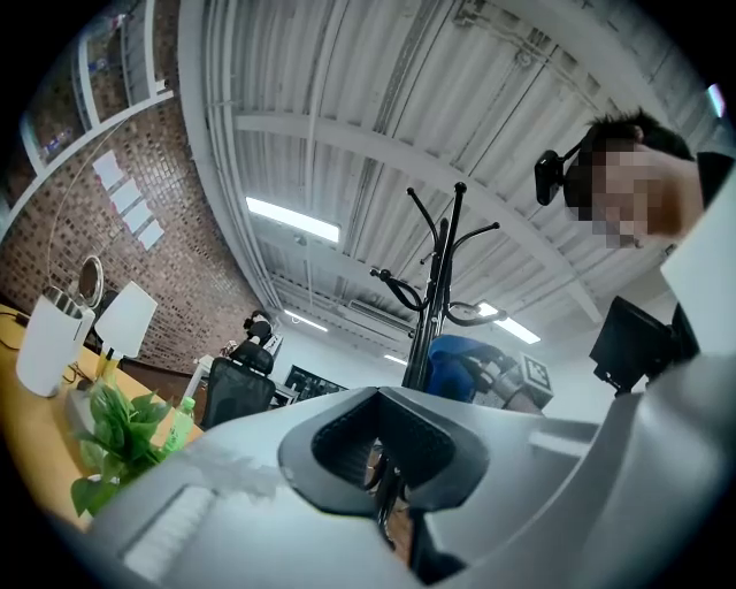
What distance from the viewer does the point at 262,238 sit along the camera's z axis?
250.3 cm

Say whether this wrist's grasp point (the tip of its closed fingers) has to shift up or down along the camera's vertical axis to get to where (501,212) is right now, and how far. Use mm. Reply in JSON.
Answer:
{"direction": "up", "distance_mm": 834}

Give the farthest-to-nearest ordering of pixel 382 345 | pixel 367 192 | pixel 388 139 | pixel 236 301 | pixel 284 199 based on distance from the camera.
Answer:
pixel 382 345 → pixel 236 301 → pixel 284 199 → pixel 367 192 → pixel 388 139

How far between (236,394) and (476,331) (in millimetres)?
3306

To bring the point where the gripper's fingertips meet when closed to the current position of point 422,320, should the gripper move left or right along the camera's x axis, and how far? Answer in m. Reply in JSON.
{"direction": "right", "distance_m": 0.083}

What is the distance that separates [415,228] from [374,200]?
1.899 ft

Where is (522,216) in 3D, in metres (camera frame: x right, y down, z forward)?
(1.460, -0.840, 1.316)

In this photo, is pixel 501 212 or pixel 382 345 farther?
pixel 382 345

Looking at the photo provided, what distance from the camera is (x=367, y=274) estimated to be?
2.664m

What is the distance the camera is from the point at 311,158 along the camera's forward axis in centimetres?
123.3

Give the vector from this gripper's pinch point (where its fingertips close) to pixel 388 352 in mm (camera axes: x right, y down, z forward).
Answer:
(355, 1451, 4816)

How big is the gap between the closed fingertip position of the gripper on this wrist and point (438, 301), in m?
0.250

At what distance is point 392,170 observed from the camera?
1481 millimetres

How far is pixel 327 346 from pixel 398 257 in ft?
11.920

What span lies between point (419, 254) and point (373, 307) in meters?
1.516

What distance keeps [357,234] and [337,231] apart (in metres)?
0.801

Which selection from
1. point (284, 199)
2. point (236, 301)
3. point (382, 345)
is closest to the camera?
point (284, 199)

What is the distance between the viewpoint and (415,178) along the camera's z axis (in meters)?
1.480

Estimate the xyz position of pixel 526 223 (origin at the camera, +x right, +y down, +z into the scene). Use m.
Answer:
(1.448, -0.747, 1.277)

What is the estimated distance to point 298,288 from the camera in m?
3.779

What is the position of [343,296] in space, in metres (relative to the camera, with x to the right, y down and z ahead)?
(-0.705, -0.104, 3.736)

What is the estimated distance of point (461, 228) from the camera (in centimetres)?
173.3

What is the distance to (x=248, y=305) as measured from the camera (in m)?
3.747

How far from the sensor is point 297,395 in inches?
143.36

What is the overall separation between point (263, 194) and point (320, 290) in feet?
7.395

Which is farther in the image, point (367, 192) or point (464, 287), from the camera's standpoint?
point (464, 287)

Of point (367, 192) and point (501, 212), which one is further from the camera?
point (367, 192)
